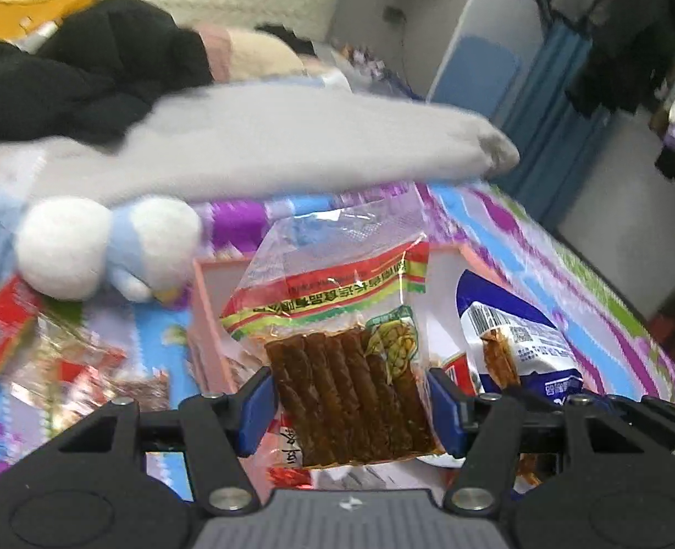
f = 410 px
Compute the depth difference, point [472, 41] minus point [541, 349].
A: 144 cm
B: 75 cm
A
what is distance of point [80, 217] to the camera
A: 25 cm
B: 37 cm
B
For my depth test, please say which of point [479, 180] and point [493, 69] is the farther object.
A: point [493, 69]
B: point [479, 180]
A
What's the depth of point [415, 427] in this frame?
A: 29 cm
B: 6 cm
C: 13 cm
C
